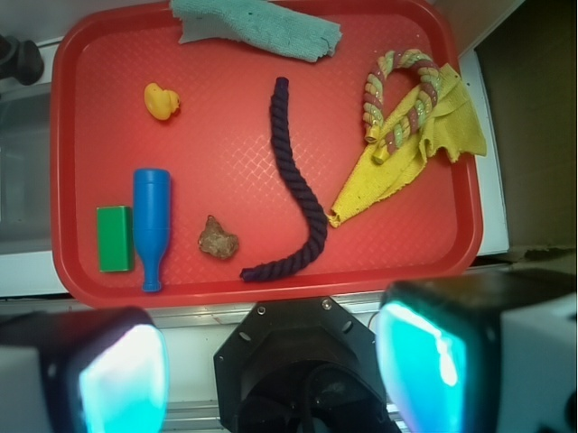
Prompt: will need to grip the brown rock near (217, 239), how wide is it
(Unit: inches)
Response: 1.3 inches.

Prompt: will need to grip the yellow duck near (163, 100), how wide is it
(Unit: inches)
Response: 1.2 inches.

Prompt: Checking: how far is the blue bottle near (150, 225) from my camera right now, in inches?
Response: 10.0 inches.

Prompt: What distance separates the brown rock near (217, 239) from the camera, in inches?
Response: 10.0 inches.

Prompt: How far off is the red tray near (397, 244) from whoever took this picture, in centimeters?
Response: 27.8 centimeters.

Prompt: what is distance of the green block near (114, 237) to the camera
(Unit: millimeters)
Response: 269 millimeters.

